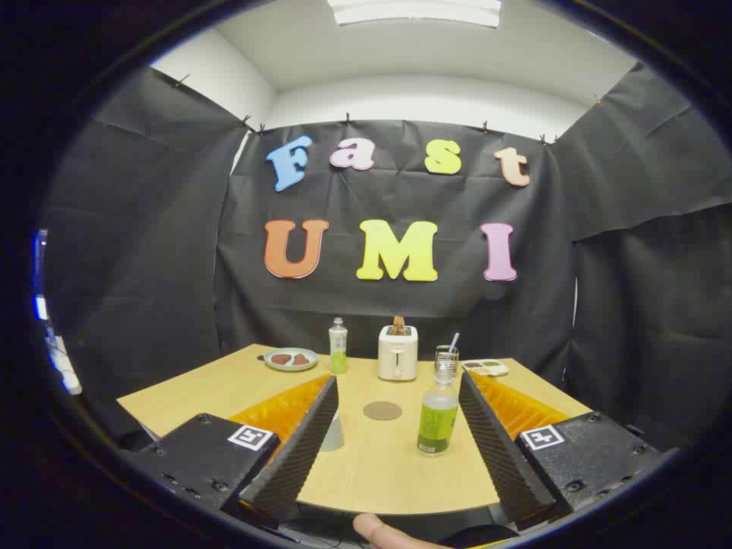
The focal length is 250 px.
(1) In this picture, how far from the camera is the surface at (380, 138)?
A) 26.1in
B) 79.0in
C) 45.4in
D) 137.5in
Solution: C
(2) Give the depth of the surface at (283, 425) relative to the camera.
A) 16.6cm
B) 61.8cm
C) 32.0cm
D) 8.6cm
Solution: D
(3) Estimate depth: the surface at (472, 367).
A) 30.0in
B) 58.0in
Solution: A
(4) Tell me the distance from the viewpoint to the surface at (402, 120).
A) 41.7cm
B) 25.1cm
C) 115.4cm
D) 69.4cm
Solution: C
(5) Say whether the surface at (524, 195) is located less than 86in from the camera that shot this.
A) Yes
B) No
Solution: A
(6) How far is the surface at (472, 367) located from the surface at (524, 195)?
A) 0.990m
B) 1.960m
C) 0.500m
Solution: A
